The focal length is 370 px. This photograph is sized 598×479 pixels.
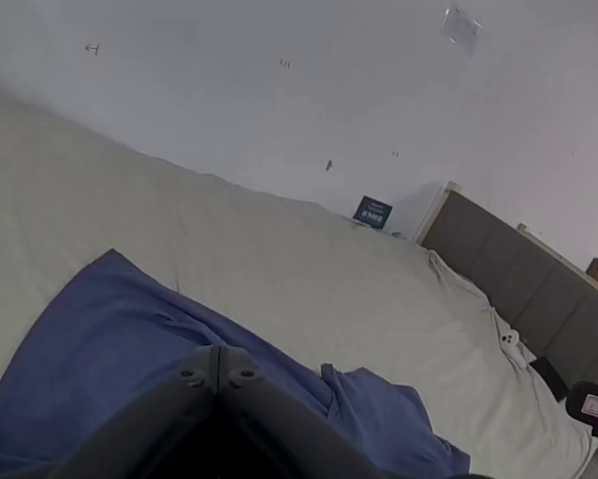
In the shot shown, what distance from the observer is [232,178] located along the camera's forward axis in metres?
1.352

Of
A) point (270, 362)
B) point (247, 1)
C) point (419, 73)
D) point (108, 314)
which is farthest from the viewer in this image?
point (419, 73)

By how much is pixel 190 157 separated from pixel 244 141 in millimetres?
204

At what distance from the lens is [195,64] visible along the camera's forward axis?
3.655 feet

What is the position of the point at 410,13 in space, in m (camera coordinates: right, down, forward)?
(0.487, -0.869, 1.273)

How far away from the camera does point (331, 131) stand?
1.400 m

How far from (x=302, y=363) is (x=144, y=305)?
0.875 ft

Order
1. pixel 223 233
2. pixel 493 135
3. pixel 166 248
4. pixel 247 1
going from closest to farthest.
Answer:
pixel 166 248 → pixel 223 233 → pixel 247 1 → pixel 493 135

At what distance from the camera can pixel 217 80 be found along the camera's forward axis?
116.5 cm

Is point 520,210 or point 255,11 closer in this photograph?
point 255,11

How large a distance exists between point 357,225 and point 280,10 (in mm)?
871

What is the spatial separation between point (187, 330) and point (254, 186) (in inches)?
37.41

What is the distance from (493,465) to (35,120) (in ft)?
4.568

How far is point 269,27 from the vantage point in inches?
44.66

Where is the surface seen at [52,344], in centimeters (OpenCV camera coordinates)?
(-27.6, 13.3, 35.6)

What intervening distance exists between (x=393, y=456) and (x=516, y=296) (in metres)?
0.963

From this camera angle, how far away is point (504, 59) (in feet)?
5.005

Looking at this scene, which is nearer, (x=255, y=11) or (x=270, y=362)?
(x=270, y=362)

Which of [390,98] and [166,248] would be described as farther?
[390,98]

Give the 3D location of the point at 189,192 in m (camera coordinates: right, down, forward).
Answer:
(-0.299, -0.126, 0.980)

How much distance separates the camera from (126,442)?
0.204 ft

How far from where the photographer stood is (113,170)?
85.5cm

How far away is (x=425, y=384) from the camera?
27.75 inches
